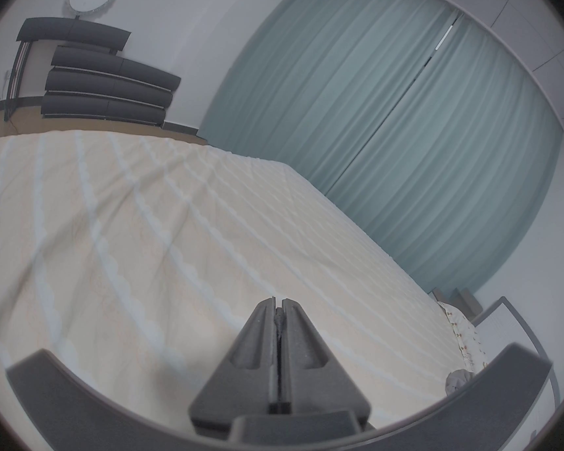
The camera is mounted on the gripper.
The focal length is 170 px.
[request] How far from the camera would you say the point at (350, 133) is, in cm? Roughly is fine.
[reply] 113
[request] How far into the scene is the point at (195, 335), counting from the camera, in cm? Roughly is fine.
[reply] 14
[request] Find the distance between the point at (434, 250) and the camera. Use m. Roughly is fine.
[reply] 1.07
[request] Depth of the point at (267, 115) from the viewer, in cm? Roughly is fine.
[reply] 135
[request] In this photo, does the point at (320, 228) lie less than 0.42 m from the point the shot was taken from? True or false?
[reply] False.
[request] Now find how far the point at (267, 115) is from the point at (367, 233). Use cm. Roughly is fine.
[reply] 132
